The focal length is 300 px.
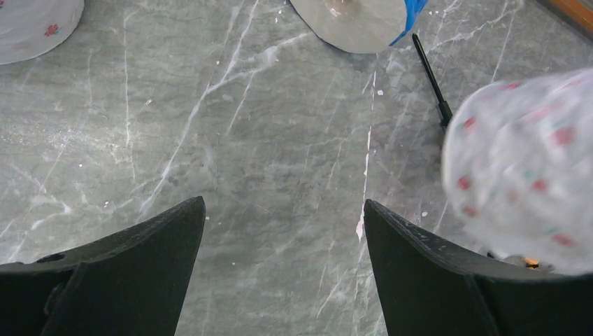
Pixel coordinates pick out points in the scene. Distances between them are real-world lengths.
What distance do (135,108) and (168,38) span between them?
2.36 inches

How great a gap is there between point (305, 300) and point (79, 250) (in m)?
0.229

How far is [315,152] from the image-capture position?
0.281 m

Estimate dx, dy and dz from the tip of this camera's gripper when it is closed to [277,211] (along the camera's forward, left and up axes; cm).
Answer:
(11.7, 0.9, -1.9)

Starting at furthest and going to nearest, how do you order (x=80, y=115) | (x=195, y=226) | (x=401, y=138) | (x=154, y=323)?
(x=401, y=138), (x=80, y=115), (x=195, y=226), (x=154, y=323)

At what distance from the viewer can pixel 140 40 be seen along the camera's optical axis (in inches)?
8.74

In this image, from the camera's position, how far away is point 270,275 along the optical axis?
0.264 meters

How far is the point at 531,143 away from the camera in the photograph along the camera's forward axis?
0.166 m

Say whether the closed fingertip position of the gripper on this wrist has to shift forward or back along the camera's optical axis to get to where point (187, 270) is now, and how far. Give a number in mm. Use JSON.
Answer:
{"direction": "back", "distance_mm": 23}

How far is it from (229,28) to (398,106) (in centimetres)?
18.6

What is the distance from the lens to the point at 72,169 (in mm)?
206

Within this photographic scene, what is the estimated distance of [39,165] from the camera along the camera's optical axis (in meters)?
0.199

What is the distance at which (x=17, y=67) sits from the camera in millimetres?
194

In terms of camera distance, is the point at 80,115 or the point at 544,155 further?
the point at 80,115

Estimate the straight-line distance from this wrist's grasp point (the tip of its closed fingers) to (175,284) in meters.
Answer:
0.059

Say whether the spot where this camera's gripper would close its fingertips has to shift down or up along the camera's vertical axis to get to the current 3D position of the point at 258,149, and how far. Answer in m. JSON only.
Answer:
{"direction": "up", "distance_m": 0.035}

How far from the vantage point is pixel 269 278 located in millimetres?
263

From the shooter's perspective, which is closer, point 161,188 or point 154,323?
point 154,323

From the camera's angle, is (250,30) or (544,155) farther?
(250,30)

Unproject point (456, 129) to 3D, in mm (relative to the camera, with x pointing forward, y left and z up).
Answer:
(200, -107, 27)

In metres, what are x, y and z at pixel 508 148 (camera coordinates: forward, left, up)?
(0.175, -0.125, 0.013)

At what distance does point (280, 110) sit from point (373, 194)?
5.00 inches

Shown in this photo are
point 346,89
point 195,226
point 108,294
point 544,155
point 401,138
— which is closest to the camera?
point 108,294

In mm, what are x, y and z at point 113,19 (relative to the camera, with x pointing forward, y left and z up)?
(215, 131, 109)

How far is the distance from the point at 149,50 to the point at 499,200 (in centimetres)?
26.2

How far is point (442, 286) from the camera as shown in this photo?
0.072 meters

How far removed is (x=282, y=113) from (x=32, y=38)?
0.174 metres
